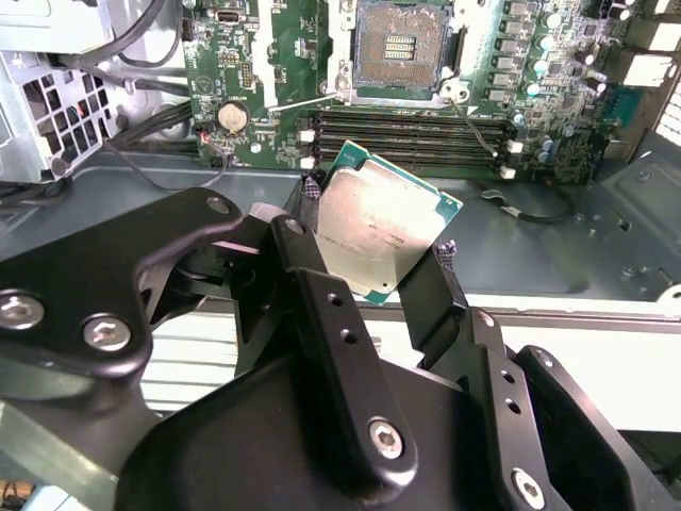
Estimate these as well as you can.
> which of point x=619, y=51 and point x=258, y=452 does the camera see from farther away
point x=619, y=51
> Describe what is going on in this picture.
A black robotic gripper is holding a processor chip with a silver metal top and a green edge. Behind it is an open computer case with a green circuit board, an empty processor socket, a row of long black slots and several black cables.
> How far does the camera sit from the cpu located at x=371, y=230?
approx. 150 mm
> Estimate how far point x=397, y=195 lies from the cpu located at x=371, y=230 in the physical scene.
approx. 15 mm
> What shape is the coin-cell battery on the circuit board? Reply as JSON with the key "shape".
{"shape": "round"}
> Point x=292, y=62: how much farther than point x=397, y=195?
approx. 137 mm
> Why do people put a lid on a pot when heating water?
The lid keeps heat in, so the water boils sooner.
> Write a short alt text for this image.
Gripper holding a processor over an open computer
